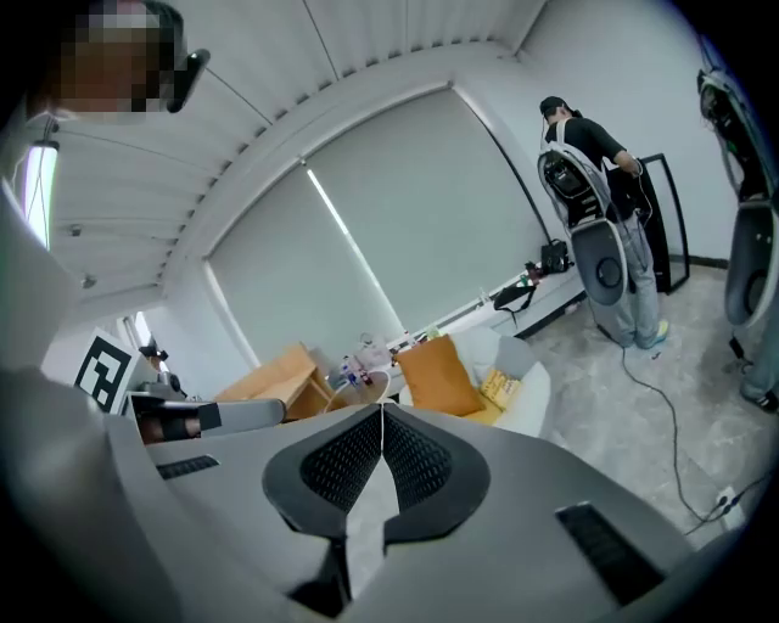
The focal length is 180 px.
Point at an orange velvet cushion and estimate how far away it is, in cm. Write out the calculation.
Pixel: (436, 377)
Endpoints: (410, 391), (465, 371)
Apparent span = √((465 - 410)² + (391 - 371)²) = 59 px
Physical span ≈ 33.9 cm
Distance from the camera = focal length × physical span / apparent span = 180 × 33.9 / 59 = 103.4 cm
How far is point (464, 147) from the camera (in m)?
1.327
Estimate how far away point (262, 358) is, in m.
1.959
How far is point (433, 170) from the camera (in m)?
1.412
